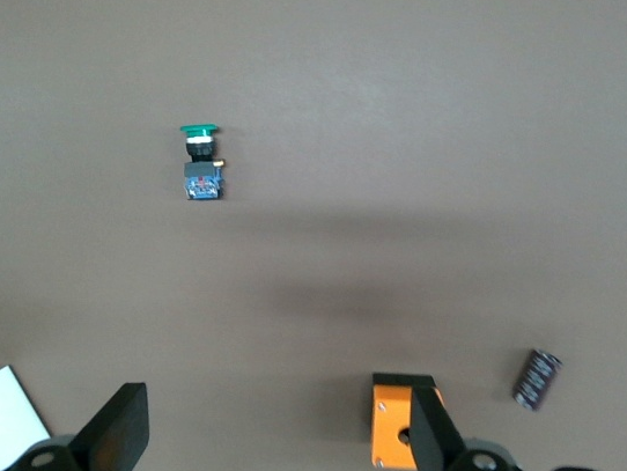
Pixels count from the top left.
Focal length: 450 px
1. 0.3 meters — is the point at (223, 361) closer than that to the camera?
No
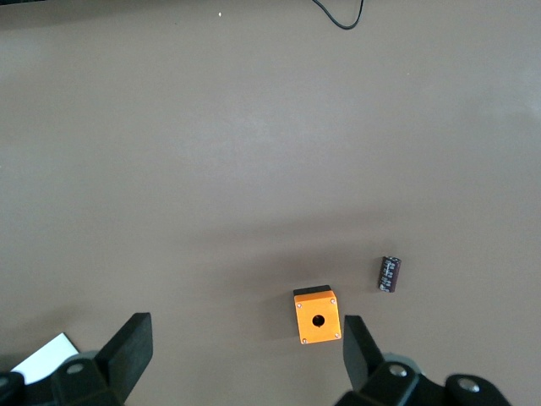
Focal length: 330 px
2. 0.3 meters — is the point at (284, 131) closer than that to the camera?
No
